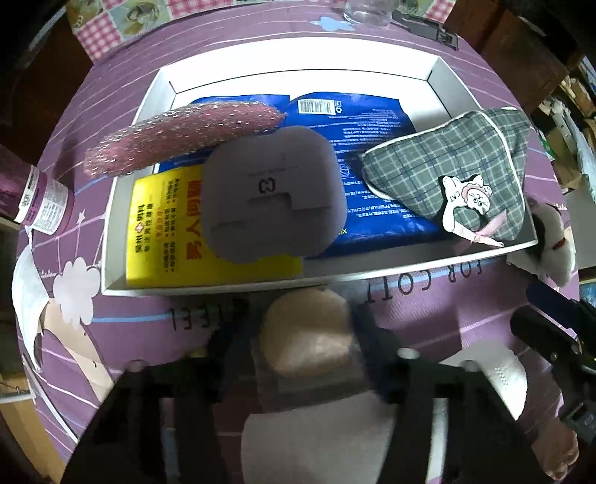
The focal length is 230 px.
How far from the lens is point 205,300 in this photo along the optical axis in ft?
0.412

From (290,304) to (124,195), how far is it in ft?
0.404

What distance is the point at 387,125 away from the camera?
14.6 centimetres

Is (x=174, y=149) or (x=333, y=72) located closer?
(x=174, y=149)

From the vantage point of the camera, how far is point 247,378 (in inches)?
4.59

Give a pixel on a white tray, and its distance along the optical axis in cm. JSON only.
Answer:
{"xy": [231, 288], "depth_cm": 8.9}

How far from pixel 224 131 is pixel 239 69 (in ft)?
0.408

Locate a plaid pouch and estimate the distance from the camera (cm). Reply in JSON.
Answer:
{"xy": [458, 164], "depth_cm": 9.1}

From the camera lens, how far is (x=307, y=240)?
0.093 meters

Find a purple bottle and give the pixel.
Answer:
(37, 197)

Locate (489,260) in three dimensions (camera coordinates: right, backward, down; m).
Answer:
(0.142, -0.131, 0.008)

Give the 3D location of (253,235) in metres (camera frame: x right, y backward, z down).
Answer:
(-0.020, -0.092, -0.006)

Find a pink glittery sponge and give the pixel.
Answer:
(178, 134)

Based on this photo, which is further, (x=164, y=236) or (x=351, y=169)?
(x=351, y=169)

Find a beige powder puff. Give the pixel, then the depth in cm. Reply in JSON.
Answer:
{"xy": [307, 339], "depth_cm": 10.5}

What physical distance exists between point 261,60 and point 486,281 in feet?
0.847

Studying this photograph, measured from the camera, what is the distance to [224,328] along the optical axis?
8.8 centimetres

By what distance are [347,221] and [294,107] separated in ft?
0.319

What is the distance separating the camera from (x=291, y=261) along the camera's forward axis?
0.100m

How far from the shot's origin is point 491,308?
0.124 meters

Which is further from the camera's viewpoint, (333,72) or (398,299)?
(333,72)

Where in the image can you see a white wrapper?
(26,293)

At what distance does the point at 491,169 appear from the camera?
8.5 centimetres
